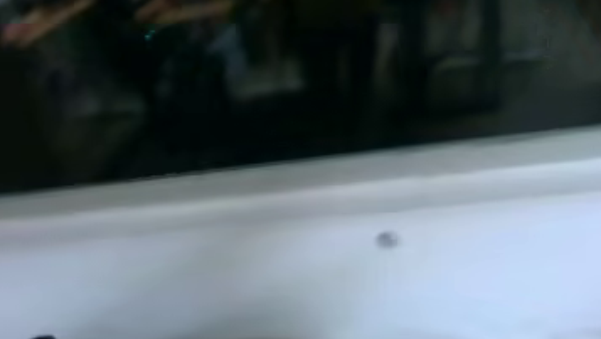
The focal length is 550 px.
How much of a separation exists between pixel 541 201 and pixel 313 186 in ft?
0.631

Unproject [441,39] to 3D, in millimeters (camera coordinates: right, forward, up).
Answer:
(119, 451, 109)

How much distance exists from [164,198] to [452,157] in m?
0.269

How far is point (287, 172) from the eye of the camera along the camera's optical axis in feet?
1.654

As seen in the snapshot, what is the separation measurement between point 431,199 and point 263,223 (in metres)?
0.152

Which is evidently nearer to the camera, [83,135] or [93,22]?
[93,22]

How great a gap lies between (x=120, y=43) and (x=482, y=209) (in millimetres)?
350

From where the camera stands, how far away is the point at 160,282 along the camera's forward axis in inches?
22.07

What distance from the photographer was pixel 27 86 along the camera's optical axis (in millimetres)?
538

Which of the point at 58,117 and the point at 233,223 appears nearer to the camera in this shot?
the point at 233,223

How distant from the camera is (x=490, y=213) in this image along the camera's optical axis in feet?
1.485

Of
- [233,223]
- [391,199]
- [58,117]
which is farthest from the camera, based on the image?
[58,117]

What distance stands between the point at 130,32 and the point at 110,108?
83mm

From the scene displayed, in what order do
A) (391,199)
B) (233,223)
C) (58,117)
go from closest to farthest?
1. (391,199)
2. (233,223)
3. (58,117)

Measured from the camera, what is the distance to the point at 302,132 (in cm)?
51.5

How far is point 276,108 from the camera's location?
1.669 ft

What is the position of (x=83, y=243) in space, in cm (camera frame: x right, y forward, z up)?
(-21.0, 54.7, -7.2)

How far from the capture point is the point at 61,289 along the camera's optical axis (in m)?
0.585

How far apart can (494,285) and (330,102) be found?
0.227 m

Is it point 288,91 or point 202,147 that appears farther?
point 202,147

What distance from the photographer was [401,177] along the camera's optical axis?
46.3cm

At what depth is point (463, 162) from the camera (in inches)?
17.95

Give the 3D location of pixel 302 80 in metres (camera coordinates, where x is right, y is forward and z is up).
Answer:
(0.002, 0.489, 0.080)
